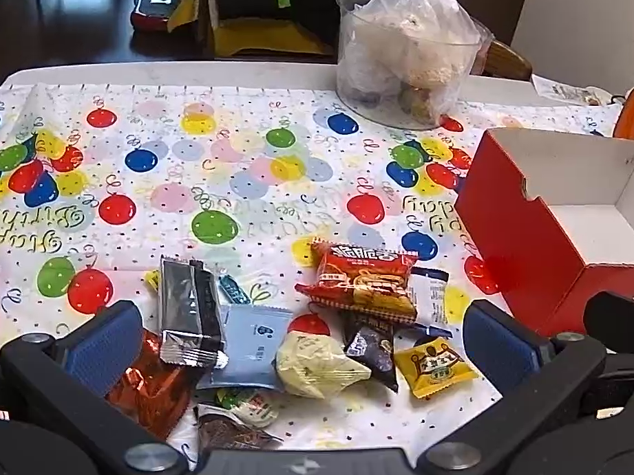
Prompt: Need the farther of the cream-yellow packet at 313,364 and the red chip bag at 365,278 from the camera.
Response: red chip bag

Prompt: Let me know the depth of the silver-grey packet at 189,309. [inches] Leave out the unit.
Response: 14.5

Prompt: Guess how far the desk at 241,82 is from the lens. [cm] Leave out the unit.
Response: 77.5

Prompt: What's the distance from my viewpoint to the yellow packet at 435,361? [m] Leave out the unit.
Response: 0.387

